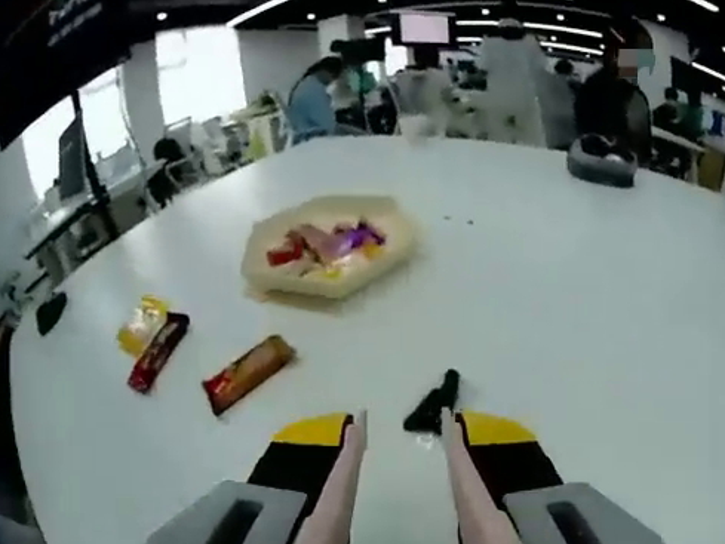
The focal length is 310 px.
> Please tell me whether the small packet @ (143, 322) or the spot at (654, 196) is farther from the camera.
That would be the spot at (654, 196).
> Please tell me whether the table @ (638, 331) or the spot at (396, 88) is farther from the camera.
That would be the spot at (396, 88).
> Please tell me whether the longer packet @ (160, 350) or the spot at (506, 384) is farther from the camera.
That would be the longer packet @ (160, 350).
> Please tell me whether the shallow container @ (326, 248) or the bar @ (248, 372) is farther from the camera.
That would be the shallow container.
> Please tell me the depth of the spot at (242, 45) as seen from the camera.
The depth is 419.3 cm.
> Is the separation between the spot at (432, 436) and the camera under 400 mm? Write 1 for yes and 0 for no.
1
